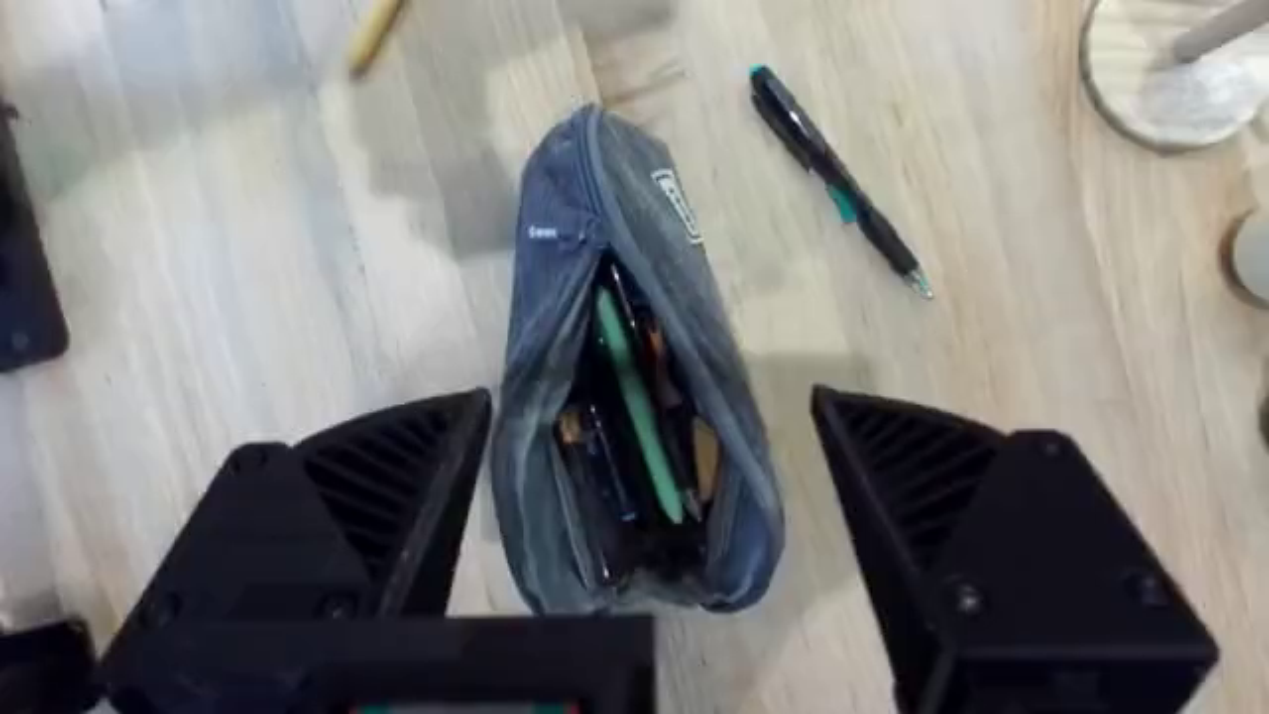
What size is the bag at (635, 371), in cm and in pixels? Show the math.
True size ~ 21.7 cm
Edge pixels: (632, 125), (638, 597)
Apparent size = sqrt((638 - 632)**2 + (597 - 125)**2) = 472 px
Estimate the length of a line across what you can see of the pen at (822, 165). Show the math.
True size ~ 14.5 cm
Edge pixels: (751, 73), (926, 298)
Apparent size = sqrt((926 - 751)**2 + (298 - 73)**2) = 285 px
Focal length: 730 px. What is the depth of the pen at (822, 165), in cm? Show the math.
Depth = focal length * true size / apparent size = 730 * 14.5 / 285 = 37.1 cm
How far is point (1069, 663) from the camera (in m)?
0.101
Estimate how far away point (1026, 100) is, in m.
0.375
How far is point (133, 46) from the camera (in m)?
0.362
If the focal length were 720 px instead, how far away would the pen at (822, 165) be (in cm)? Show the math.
Depth = focal length * true size / apparent size = 720 * 14.5 / 285 = 36.6 cm
